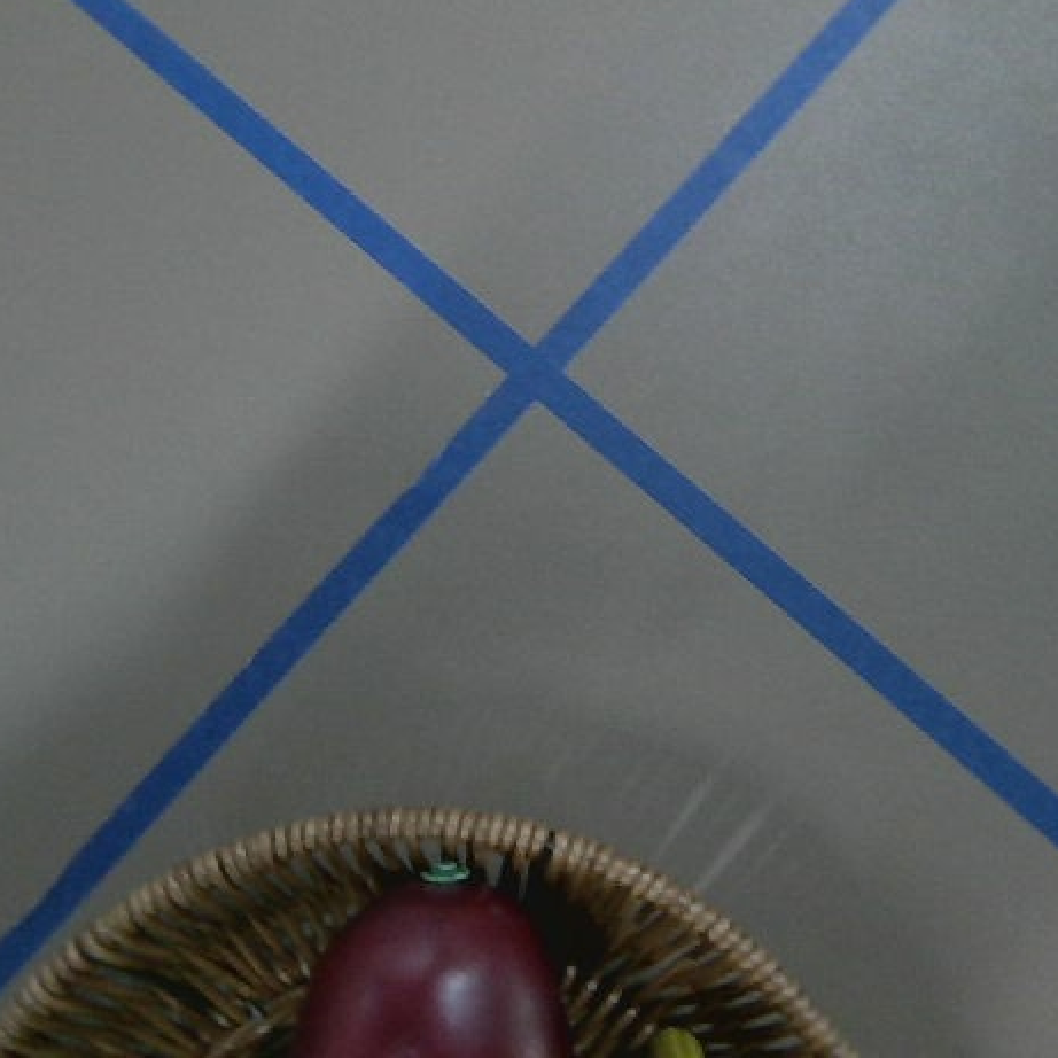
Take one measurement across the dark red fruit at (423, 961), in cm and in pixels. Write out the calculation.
Actual size ~ 5.0 cm
Edges: (320, 961), (547, 961)
Size in the image = 547 - 320 = 227 px
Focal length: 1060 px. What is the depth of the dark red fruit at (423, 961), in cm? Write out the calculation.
Distance from the camera = focal length * actual size / size in the image = 1060 * 5.0 / 227 = 23.3 cm
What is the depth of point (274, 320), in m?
0.292
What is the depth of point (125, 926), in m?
0.239
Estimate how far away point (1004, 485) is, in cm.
27.6
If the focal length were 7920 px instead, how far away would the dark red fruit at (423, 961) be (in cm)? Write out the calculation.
Distance from the camera = focal length * actual size / size in the image = 7920 * 5.0 / 227 = 174.4 cm
